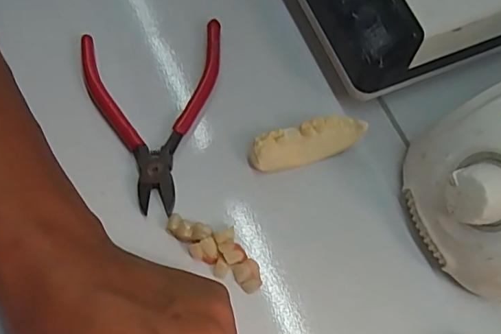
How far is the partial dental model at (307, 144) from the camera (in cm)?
29.4
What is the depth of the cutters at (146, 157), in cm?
30.3
